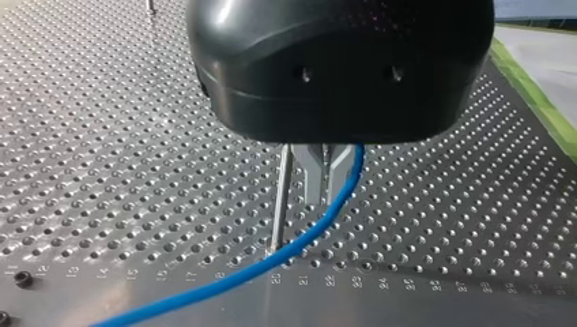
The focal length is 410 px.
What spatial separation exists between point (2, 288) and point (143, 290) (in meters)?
0.090

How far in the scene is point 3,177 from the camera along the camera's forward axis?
0.347m

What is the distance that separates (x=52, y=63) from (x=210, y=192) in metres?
0.302

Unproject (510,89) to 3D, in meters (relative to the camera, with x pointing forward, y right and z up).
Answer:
(0.592, 0.310, 0.124)

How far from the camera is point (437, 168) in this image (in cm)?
42.4

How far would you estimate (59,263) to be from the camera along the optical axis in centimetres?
28.9

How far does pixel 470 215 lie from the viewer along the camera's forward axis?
1.227 feet

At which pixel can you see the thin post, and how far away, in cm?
[281,198], 27.9 cm

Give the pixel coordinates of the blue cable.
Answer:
(308, 240)

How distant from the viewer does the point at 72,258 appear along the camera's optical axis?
29.3cm

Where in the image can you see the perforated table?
(102,136)

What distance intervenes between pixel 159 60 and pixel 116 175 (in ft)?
0.753

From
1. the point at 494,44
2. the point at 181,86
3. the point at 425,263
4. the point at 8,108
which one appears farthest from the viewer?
the point at 494,44

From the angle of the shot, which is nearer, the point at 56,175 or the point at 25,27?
the point at 56,175

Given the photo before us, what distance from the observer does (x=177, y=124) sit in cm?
43.4

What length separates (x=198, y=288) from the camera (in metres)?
0.286

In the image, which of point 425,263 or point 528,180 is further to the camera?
point 528,180

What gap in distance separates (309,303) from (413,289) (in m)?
0.079

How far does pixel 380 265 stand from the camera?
32.0 centimetres

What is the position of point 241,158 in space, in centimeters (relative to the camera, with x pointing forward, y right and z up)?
(40.1, -5.0, 1.7)
